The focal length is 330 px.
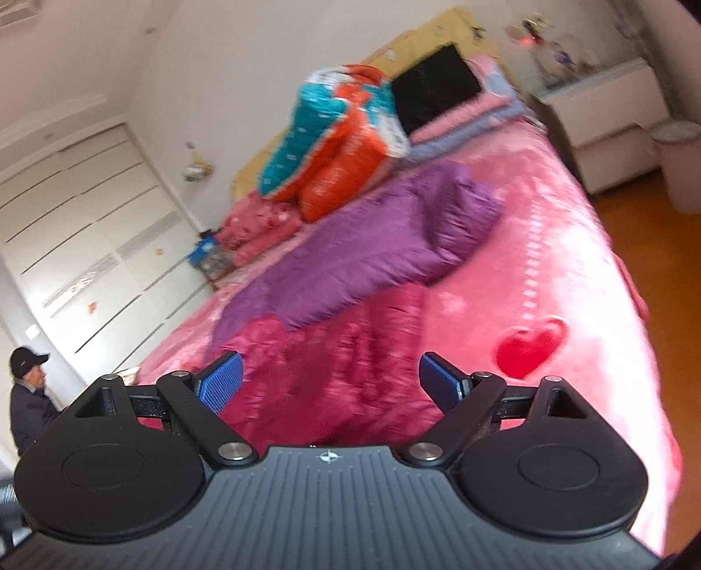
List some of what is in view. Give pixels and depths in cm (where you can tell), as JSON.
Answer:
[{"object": "red heart", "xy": [530, 346], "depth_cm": 19.7}, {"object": "black pillow", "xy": [431, 87], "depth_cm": 101.7}, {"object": "person", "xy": [28, 395]}]

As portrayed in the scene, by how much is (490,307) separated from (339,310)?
0.606 ft

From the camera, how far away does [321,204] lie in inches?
50.71

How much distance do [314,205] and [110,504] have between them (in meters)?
1.326

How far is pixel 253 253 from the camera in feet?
5.375

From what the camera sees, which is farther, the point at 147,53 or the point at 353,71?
the point at 147,53

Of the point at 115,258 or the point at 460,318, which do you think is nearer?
the point at 460,318

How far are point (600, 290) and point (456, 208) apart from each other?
0.696ft

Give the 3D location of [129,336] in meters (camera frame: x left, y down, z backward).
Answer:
(1.555, 0.367, -2.047)

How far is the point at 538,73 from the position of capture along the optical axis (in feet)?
3.482

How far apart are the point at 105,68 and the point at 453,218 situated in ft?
9.263

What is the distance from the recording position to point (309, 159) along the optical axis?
1138 mm

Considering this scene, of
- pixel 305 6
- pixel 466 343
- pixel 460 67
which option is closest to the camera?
pixel 466 343

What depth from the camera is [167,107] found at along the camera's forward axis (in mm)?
2075

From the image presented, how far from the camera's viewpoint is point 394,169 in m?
1.125

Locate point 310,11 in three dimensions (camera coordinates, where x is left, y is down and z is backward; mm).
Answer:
(156, -1470, -1294)

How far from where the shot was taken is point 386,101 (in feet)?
3.701

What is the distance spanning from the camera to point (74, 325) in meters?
1.757
